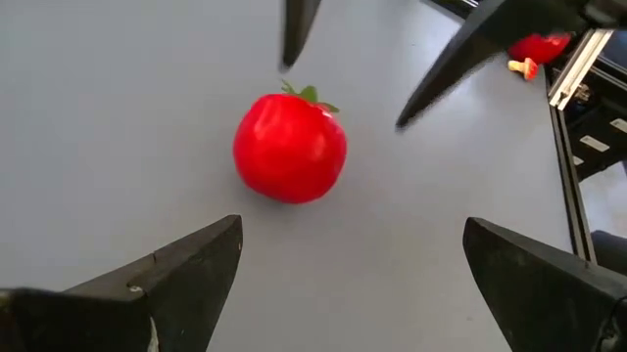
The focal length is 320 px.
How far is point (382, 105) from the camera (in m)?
0.29
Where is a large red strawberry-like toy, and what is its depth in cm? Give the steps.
Position in the image: (290, 138)
Edge pixels: (243, 118), (341, 167)
Apparent span = √((341 - 243)² + (167 - 118)²) = 110 px
True span ≈ 5.9 cm
Distance = focal length × true span / apparent span = 320 × 5.9 / 110 = 17.2 cm
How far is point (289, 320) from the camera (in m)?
0.17
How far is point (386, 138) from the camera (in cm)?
27.3
